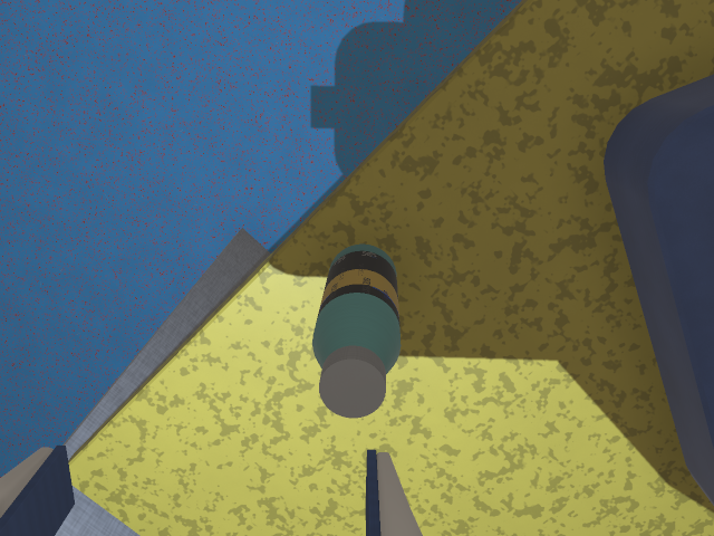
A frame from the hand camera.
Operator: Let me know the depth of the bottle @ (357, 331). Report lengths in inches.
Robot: about 11.4 in
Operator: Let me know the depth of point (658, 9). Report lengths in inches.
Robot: about 13.7 in
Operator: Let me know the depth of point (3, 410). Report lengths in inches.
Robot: about 50.3 in
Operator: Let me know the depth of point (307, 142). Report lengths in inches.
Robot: about 42.0 in
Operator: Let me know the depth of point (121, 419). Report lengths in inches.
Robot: about 17.8 in
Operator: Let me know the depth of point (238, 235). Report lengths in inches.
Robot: about 42.7 in
